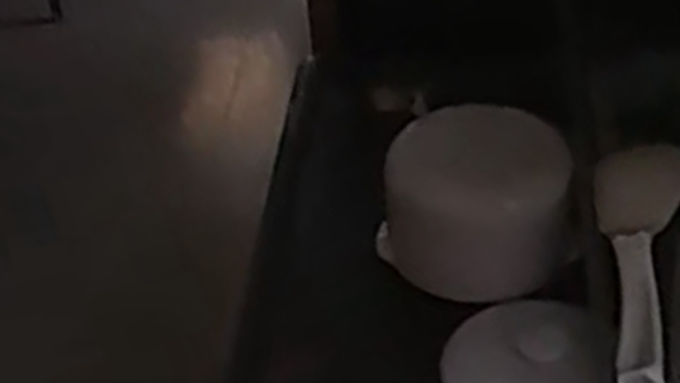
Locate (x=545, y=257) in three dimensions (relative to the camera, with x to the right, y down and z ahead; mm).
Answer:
(133, 43, 770)

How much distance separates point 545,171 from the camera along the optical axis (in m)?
0.726

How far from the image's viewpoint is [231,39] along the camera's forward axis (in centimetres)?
258.1

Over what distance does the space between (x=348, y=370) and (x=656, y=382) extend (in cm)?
19.9

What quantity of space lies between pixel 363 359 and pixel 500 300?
10.0cm

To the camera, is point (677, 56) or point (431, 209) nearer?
point (431, 209)

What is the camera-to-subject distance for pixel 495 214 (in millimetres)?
726

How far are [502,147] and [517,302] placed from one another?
0.320ft

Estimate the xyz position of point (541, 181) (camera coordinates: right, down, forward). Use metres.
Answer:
(0.123, -0.006, 0.723)

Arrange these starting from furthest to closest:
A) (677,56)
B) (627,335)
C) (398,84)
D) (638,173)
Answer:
(398,84) > (677,56) > (638,173) > (627,335)

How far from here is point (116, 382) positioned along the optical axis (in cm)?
215.4

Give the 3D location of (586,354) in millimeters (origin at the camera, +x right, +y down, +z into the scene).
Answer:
(141, 93, 679)

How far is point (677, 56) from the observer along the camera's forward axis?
0.857 m

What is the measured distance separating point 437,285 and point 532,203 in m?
0.089

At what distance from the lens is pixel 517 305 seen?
739mm

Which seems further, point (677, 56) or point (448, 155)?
point (677, 56)

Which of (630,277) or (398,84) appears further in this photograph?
(398,84)

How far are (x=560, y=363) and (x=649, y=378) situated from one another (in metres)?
0.071

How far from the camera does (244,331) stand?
0.797 meters

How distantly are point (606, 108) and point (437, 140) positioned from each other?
0.176 meters

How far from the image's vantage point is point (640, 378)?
24.48 inches

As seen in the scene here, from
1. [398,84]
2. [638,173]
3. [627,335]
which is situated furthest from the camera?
[398,84]

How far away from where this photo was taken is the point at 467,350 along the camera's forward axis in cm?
72.0
